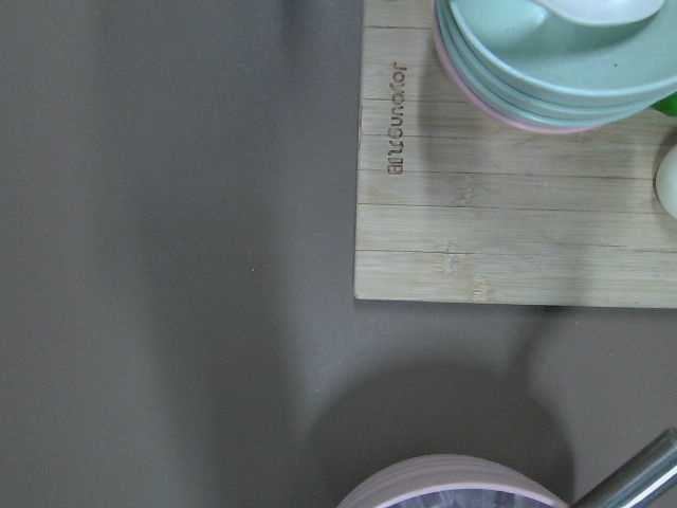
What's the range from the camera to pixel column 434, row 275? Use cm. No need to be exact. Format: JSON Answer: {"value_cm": 33}
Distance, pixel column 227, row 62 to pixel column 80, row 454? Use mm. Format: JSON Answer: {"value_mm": 296}
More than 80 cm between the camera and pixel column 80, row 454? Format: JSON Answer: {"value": false}
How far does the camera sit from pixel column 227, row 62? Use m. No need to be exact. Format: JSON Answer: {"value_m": 0.33}
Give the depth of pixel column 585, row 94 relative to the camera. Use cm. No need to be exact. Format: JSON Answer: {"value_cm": 20}
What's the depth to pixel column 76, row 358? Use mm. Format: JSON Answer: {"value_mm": 346}
